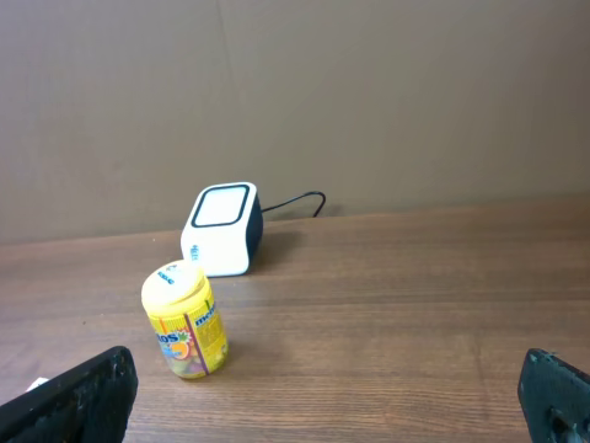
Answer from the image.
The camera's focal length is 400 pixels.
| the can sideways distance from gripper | 125 millimetres left |
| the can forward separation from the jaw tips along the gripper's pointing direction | 198 millimetres |
